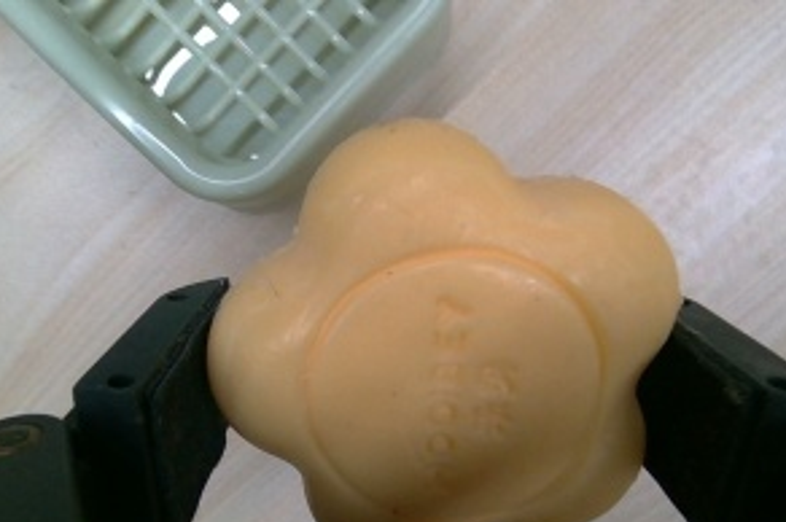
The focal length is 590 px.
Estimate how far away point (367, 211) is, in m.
0.073
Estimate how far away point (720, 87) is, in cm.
15.9
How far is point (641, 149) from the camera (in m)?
0.162
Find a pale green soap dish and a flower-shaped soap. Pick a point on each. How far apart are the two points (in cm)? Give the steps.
Pale green soap dish: at (232, 84), depth ≈ 15.9 cm
Flower-shaped soap: at (440, 337), depth ≈ 7.2 cm
Offset in the image plane ≈ 8.2 cm
Depth offset = 15.9 − 7.2 = 8.7 cm
Distance = √(offset in the image plane² + depth offset²) = √(8.2² + 8.7²) = 12.0 cm
